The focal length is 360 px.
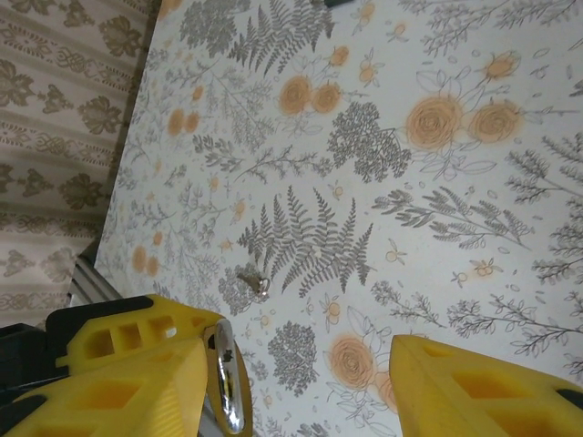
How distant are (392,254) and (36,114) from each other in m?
0.599

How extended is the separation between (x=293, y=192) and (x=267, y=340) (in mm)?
144

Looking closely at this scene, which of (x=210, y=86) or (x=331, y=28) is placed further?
(x=210, y=86)

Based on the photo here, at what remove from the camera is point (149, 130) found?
1.775 ft

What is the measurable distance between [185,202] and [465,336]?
0.351 meters

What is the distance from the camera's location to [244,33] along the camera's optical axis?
0.420m

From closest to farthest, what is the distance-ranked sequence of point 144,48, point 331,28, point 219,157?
point 331,28, point 219,157, point 144,48

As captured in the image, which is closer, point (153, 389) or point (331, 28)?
point (153, 389)

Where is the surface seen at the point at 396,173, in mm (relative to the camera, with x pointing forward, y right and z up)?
(276, 80, 35)

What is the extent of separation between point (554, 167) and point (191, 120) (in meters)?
0.402

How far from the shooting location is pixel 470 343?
0.750 ft

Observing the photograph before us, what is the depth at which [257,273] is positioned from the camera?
359mm

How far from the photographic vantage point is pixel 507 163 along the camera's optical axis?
0.228m

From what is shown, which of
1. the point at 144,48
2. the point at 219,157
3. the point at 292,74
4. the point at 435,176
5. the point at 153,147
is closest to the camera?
the point at 435,176

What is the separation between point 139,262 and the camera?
511mm

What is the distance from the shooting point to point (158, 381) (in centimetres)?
6.8

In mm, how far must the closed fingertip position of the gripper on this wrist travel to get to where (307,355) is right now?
231

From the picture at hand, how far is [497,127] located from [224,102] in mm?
304

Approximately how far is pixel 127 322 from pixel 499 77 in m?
0.265

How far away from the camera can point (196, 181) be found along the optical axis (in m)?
0.446

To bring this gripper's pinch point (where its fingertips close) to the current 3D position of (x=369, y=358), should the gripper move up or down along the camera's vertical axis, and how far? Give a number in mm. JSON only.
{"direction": "down", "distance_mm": 72}

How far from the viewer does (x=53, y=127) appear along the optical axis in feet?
1.913

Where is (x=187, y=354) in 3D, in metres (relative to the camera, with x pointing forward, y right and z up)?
(0.079, -0.024, -0.030)

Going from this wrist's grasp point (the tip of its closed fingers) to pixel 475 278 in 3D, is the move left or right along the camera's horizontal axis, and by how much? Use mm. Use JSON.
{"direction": "right", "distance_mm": 118}

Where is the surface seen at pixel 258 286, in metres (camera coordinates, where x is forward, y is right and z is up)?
(0.348, -0.035, -0.067)

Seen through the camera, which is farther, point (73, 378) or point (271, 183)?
point (271, 183)

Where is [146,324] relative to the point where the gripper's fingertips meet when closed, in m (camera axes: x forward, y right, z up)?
(0.056, -0.064, -0.009)
